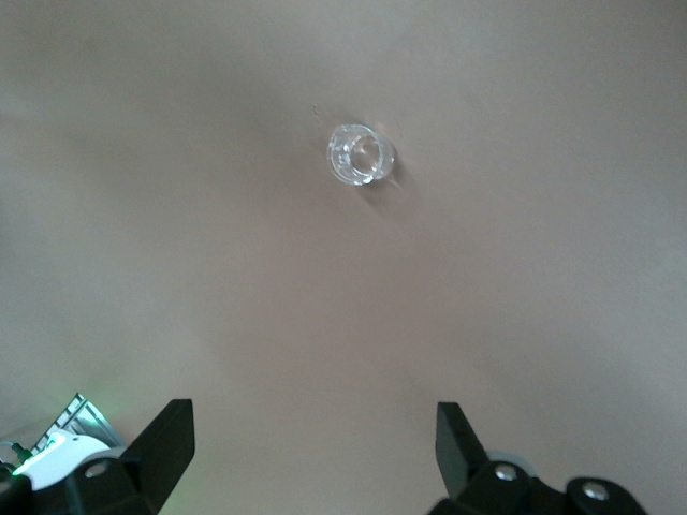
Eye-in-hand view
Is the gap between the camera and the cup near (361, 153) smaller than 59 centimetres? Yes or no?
yes
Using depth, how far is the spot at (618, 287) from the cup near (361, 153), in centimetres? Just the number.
25.9
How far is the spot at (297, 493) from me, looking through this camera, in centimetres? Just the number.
51.8
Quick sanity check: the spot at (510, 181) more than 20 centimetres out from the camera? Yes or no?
yes
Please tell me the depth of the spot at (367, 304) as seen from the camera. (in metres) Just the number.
0.433
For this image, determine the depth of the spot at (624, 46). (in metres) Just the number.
0.320
